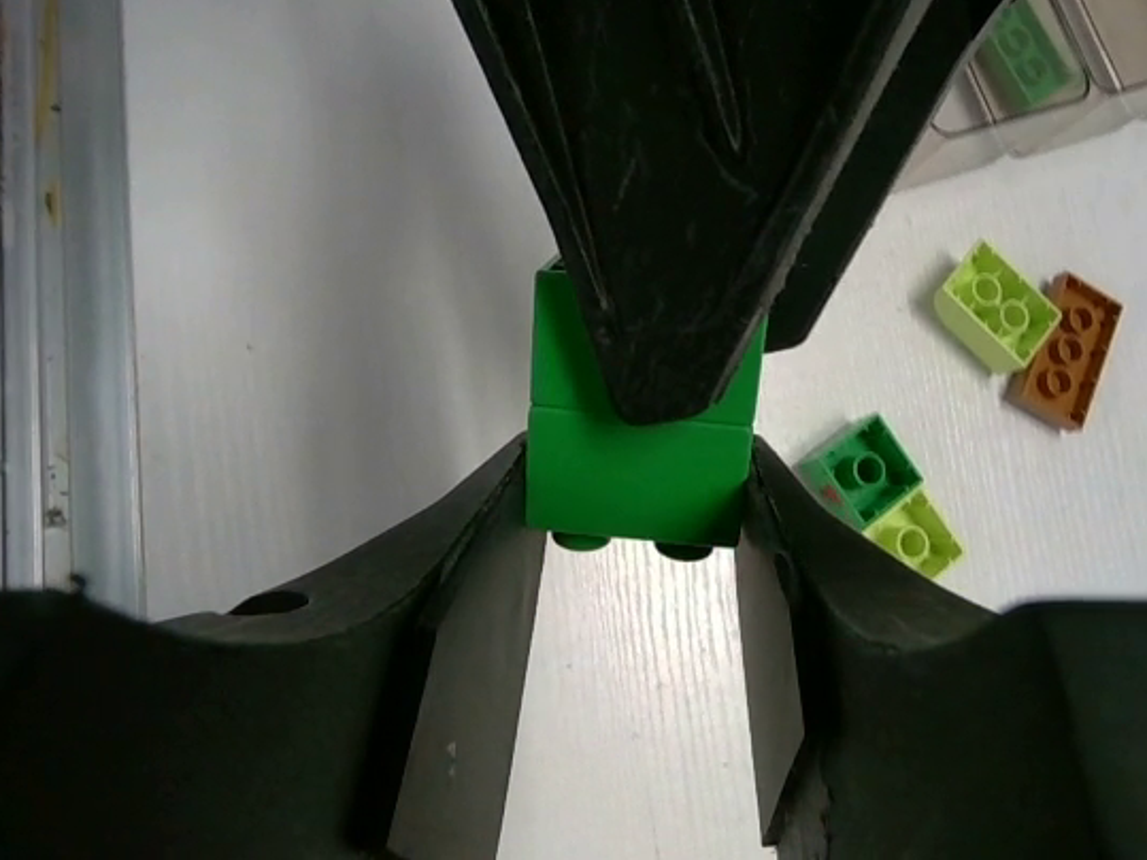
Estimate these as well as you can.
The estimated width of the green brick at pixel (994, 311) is 5 centimeters.
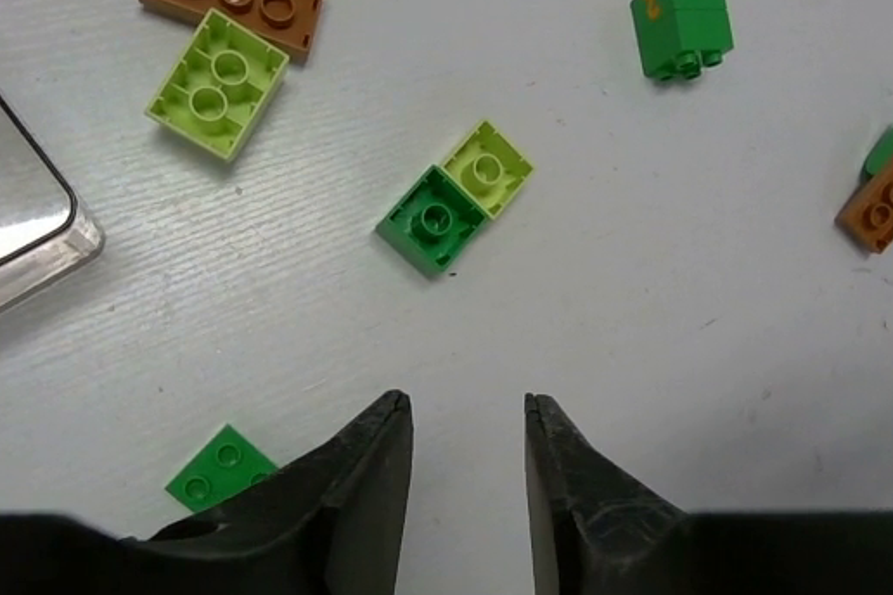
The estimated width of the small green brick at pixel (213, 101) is 3 centimeters.
